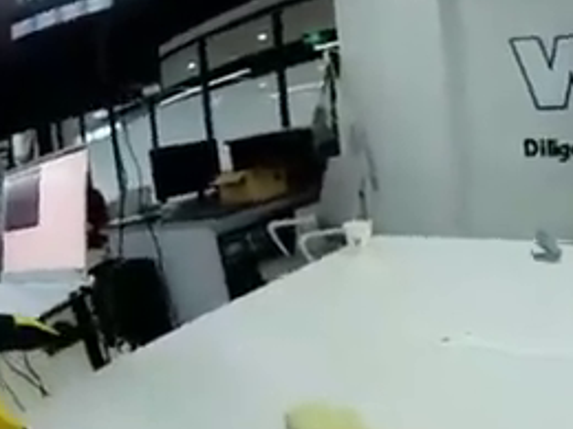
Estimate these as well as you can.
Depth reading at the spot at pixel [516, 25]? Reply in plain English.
Estimated at 2.44 m.
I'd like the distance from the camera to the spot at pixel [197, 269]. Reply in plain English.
Around 2.54 m.
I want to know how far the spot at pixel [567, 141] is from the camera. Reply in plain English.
The depth is 2.38 m.
